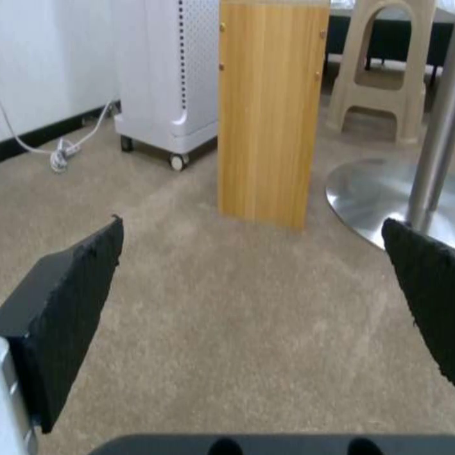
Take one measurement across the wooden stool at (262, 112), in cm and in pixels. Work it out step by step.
Physical size ≈ 22.8 cm
Opposite edges: (219, 112), (317, 114)
Apparent size = √((317 − 219)² + (114 − 112)²) = 98 px
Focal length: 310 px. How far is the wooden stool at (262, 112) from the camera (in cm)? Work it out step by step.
Distance from the camera = focal length × physical size / apparent size = 310 × 22.8 / 98 = 72.1 cm
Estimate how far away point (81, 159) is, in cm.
111.0
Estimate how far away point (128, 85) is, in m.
1.031
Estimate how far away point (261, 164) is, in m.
0.754
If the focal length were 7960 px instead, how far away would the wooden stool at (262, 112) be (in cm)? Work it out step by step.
Distance from the camera = focal length × physical size / apparent size = 7960 × 22.8 / 98 = 1851.9 cm
